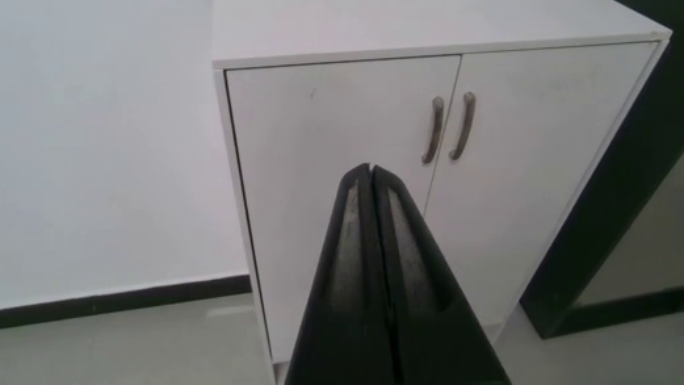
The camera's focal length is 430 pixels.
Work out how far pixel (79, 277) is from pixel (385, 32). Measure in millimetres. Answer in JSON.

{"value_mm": 979}

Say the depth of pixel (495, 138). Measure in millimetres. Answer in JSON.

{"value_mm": 633}

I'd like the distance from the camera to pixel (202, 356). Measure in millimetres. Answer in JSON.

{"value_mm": 1087}

